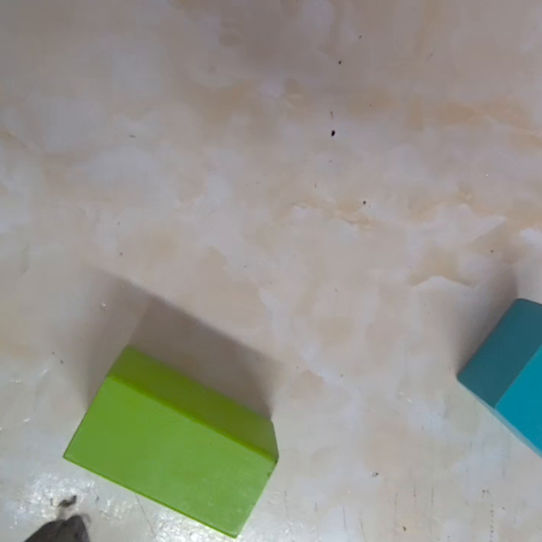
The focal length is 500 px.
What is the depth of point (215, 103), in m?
0.174
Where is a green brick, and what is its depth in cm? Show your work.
Location: (166, 437)
Edges: (93, 400), (262, 489)
Apparent size = √((262 − 93)² + (489 − 400)²) = 191 px
True size ≈ 5.9 cm
Distance from the camera = focal length × true size / apparent size = 500 × 5.9 / 191 = 15.4 cm
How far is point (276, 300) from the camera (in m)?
0.185
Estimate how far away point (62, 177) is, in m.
0.168
